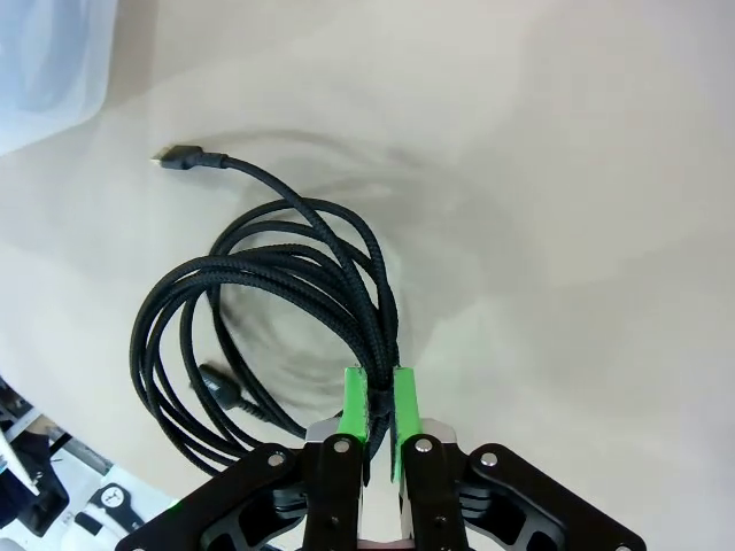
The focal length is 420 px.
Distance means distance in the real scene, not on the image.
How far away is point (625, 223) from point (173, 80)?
0.709ft

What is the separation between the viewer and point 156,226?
21.7 cm

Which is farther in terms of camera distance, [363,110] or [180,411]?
[180,411]

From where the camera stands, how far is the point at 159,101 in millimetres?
183

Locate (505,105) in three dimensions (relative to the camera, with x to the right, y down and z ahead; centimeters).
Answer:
(5.2, -6.8, 14.3)

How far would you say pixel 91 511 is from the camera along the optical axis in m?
0.472

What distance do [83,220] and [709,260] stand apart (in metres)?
0.355

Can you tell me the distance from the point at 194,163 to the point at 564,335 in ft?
0.619

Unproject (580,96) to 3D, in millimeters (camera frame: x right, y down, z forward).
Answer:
(79, -70, 132)

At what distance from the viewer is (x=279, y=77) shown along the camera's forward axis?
16.3cm

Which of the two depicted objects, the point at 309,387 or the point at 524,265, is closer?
the point at 524,265

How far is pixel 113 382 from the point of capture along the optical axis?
1.007 ft

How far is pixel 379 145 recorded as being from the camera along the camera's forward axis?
164mm

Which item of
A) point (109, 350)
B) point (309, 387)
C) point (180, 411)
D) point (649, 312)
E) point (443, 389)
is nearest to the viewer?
point (649, 312)

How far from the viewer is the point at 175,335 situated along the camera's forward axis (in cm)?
24.6

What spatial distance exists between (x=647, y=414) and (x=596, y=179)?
0.127 meters

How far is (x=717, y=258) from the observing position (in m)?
0.136

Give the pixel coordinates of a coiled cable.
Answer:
[275,309]
